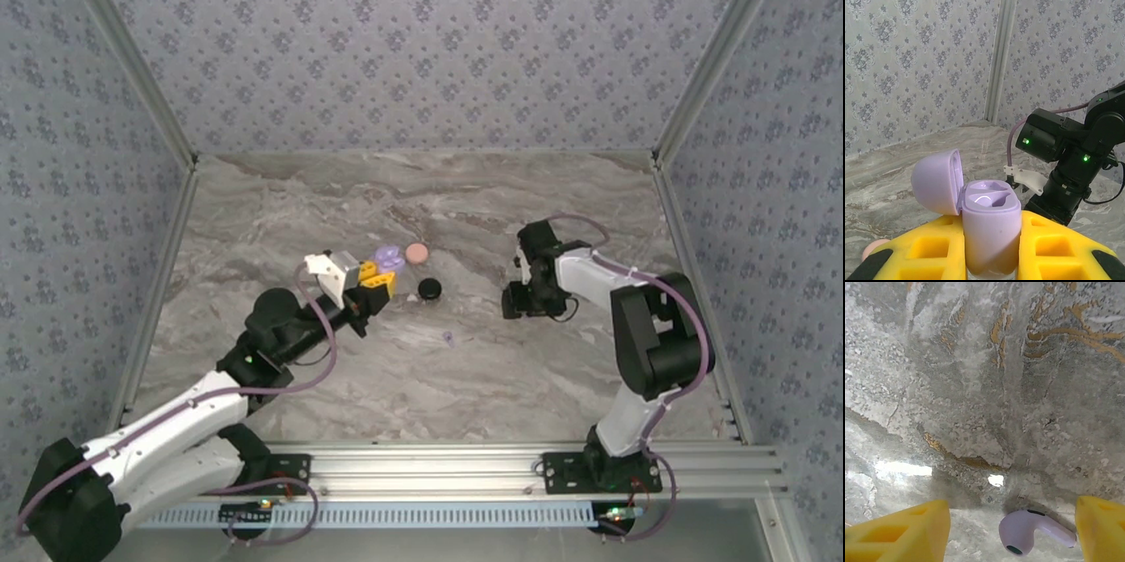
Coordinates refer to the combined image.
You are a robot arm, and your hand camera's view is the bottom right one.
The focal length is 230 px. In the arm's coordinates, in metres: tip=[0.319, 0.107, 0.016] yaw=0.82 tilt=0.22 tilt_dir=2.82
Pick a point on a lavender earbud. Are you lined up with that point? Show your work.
Lavender earbud: pixel (1029, 533)
Spot straight below the gripper: (1013, 504)
Error right in the image ≈ 0.007 m
Error up in the image ≈ -0.009 m
Image right, in the arm's axes = (cos(yaw), sin(yaw)) = (cos(0.82), sin(0.82)) = (0.682, 0.731)
Image up, in the arm's axes = (-sin(yaw), cos(yaw)) = (-0.731, 0.682)
Move = error right × image right + error up × image up = 0.007 × (0.682, 0.731) + (-0.009) × (-0.731, 0.682) = (0.011, -0.001) m
New position = tip + move = (0.319, 0.107) + (0.011, -0.001) = (0.330, 0.106) m
Distance to move = √(0.011² + (-0.001)²) = 0.011 m
Lined up (within 0.02 m)? 0.011 < 0.02, so yes
